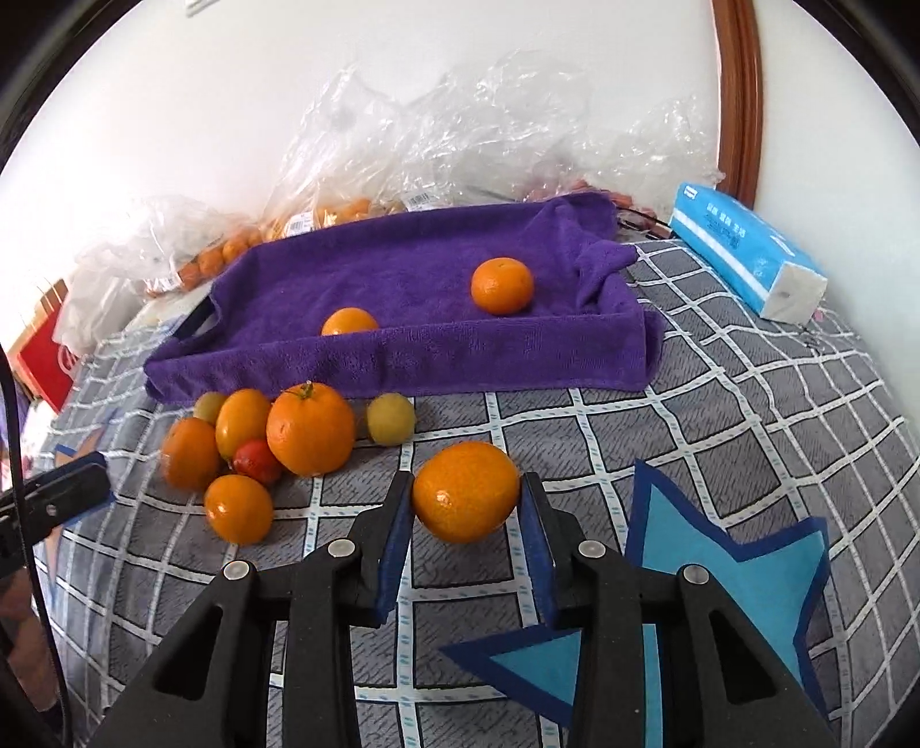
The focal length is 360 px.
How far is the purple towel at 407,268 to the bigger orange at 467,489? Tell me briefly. I'd say 9.1 inches.
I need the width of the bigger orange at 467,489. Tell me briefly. Around 1.3 inches across.
